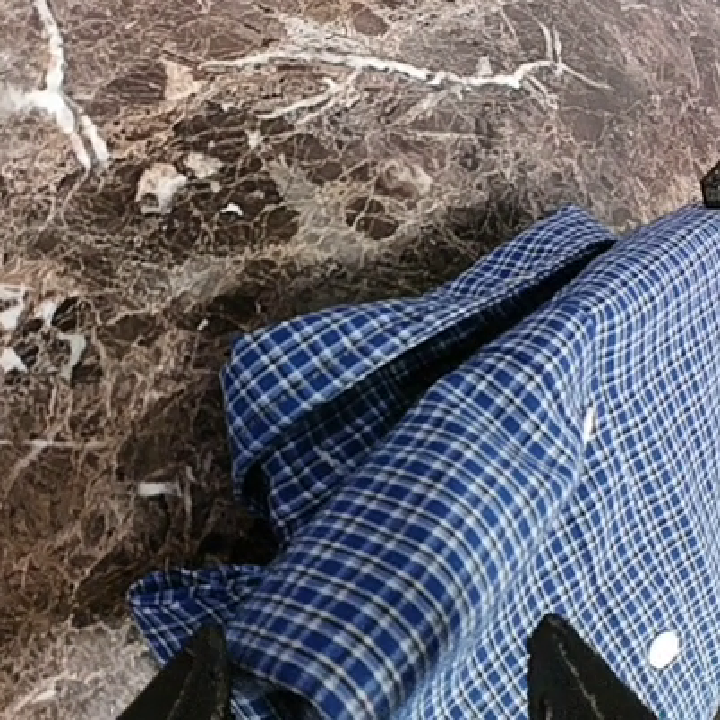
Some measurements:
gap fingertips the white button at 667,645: 13.1cm.
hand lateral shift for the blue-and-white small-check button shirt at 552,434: 4.1cm to the right.
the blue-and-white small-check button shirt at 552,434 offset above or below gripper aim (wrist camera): 0.6cm up.
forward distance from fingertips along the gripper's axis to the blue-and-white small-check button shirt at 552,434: 5.5cm.
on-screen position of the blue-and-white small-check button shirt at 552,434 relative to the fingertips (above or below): Above.
